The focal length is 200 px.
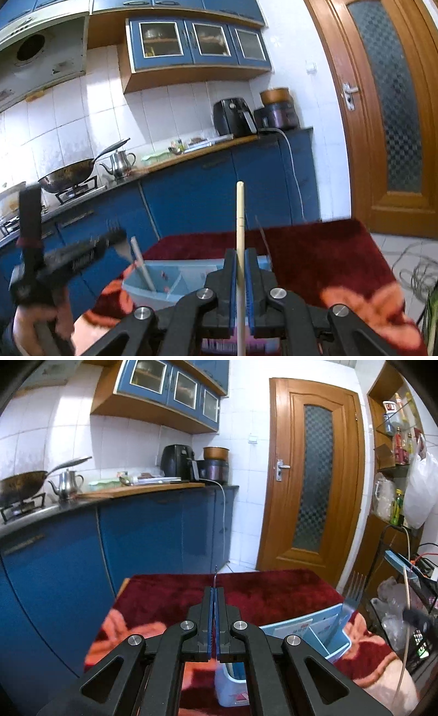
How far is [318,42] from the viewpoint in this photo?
1084 millimetres

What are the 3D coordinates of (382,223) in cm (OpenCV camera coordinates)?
(109.9, 27.5, 102.6)

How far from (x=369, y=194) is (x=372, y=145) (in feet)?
1.096

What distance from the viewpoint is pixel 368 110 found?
942 mm

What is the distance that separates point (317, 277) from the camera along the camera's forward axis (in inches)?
10.72

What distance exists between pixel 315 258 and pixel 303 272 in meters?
0.043

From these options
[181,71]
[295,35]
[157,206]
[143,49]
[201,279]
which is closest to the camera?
[201,279]

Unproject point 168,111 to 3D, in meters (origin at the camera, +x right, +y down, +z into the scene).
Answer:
(-0.350, -0.464, 1.338)

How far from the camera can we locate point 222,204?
3.223ft

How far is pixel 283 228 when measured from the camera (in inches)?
18.40

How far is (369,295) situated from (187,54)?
1325 mm

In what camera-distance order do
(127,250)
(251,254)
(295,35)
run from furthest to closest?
1. (295,35)
2. (127,250)
3. (251,254)

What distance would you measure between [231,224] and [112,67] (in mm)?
1276

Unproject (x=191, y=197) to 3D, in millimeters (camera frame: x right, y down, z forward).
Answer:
(-121, 83, 890)

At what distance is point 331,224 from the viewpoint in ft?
1.349

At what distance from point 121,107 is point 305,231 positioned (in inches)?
49.40

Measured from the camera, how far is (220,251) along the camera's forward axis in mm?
439

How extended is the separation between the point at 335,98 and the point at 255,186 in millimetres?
843

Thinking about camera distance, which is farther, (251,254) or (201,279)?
(201,279)

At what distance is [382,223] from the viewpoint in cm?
102.7

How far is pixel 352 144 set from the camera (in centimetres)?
108.8

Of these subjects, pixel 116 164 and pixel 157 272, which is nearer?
pixel 157 272

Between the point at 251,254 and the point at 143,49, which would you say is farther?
the point at 143,49
